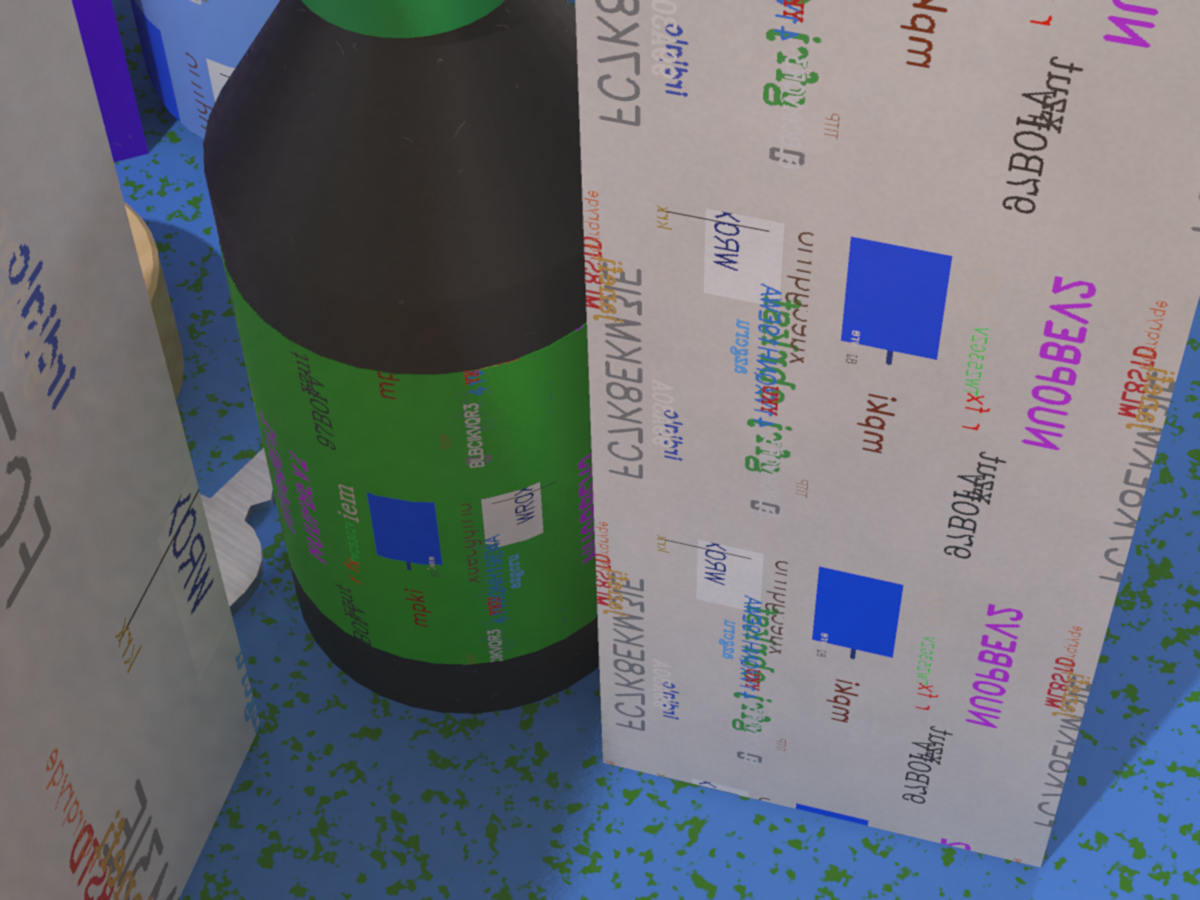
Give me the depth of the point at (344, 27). 28.3 cm
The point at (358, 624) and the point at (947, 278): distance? 13.6 cm
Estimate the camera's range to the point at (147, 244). 40.2 cm
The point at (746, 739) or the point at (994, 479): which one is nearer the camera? The point at (994, 479)
